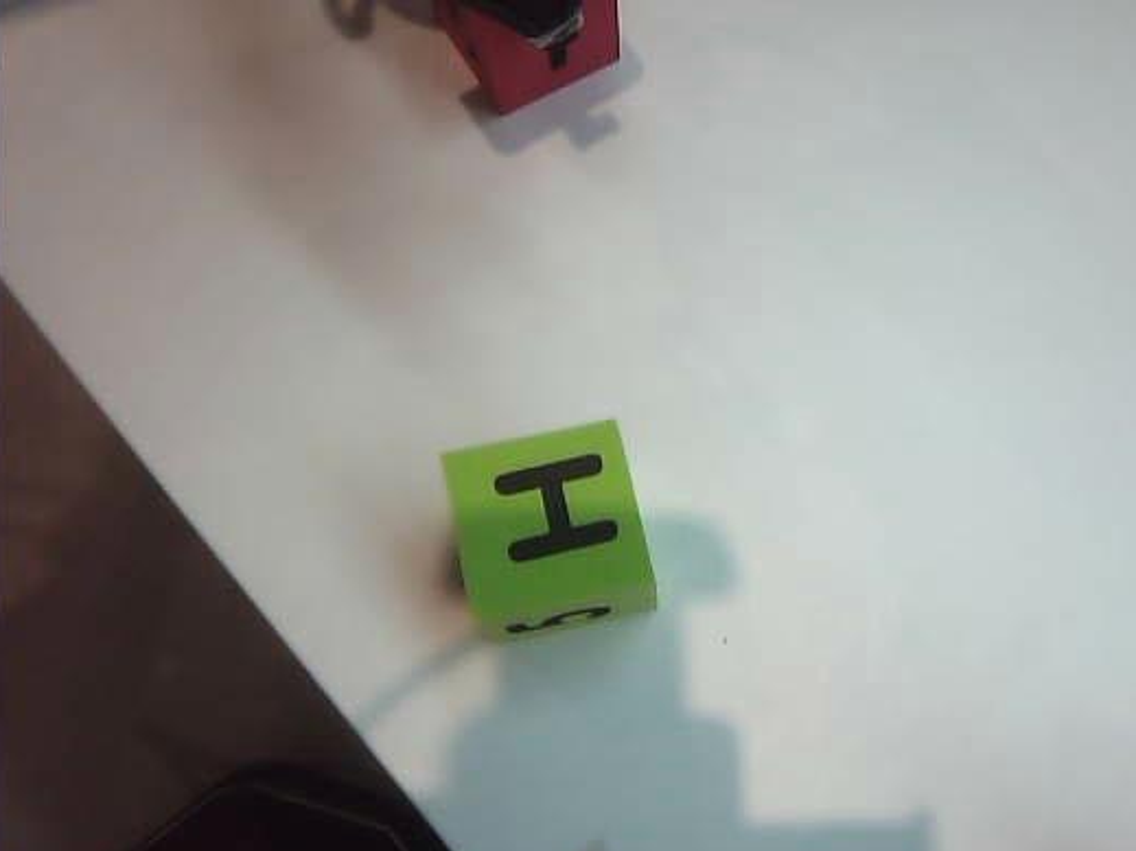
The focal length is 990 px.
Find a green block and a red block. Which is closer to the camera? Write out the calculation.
Green block: at (552, 545), depth ≈ 27.5 cm
Red block: at (519, 71), depth ≈ 34.8 cm
Depths: 27.5 < 34.8
Closer to the camera: green block
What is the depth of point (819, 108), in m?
0.369
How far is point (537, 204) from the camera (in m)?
0.354
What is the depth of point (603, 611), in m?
0.301
